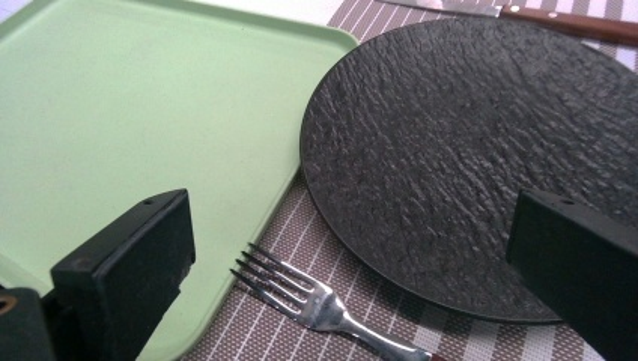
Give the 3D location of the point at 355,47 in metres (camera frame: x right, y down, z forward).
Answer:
(0.030, -0.105, 0.259)

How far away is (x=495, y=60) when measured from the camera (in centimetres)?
22.5

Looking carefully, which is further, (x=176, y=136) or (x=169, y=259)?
(x=176, y=136)

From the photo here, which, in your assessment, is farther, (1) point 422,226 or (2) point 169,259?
(1) point 422,226

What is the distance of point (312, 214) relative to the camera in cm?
20.1

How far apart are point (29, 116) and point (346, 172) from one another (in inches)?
10.95

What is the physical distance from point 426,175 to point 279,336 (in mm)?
120

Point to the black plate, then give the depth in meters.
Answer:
(465, 151), 0.196 meters

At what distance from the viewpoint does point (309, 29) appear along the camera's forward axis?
277mm

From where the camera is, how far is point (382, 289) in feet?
0.571

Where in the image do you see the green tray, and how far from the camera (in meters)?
(136,113), 0.262 meters

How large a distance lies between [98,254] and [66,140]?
0.254 m

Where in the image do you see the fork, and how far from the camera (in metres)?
(316, 300), 0.173 metres

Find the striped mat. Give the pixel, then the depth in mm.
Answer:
(420, 331), 162 mm

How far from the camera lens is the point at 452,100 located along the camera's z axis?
0.711 feet

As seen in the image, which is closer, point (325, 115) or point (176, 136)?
point (325, 115)

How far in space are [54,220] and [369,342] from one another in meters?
0.217

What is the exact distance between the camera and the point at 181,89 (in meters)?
0.270

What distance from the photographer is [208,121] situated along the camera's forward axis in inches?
9.79

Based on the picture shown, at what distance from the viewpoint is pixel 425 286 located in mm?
153

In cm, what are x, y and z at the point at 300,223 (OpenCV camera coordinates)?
(-1.1, 2.6, 19.9)
